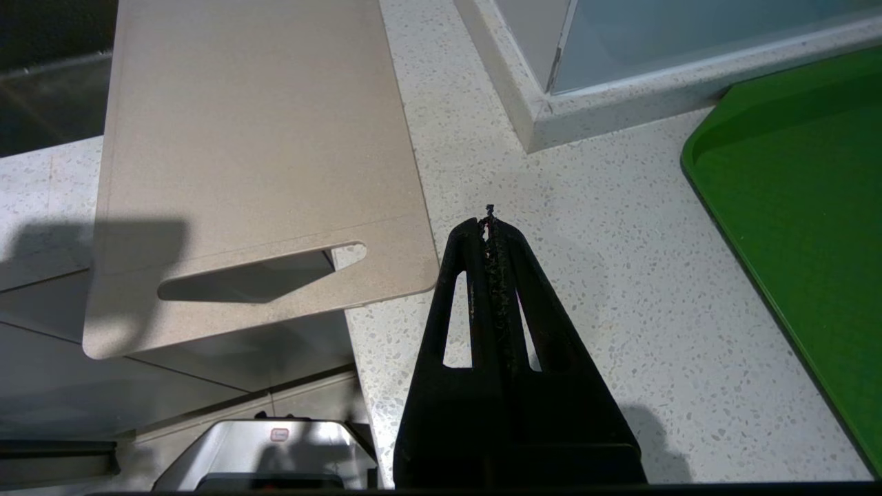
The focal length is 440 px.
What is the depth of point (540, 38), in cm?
31.1
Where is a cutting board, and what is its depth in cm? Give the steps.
Pixel: (258, 166)
Opposite edges: (99, 182), (404, 119)
Apparent span = √((404 - 99)² + (182 - 119)²) = 311 px
Real span ≈ 24.6 cm
Depth = focal length × real span / apparent span = 440 × 24.6 / 311 = 34.8 cm
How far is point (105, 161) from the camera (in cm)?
35.4
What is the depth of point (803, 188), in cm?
33.1
